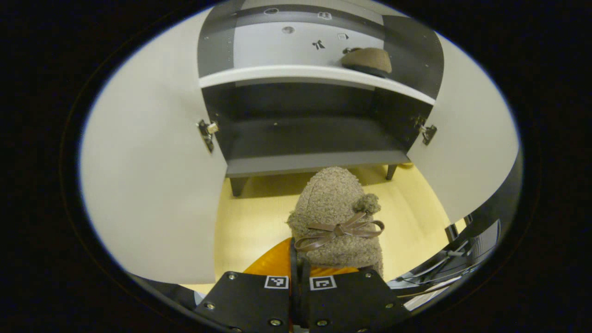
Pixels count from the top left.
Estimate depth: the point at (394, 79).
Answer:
roughly 32 cm
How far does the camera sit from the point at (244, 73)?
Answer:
roughly 18 cm
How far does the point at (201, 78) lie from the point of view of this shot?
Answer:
roughly 16 cm
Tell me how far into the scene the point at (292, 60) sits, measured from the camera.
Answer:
roughly 37 cm
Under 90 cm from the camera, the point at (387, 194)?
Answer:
yes
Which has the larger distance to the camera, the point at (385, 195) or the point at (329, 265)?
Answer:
the point at (385, 195)
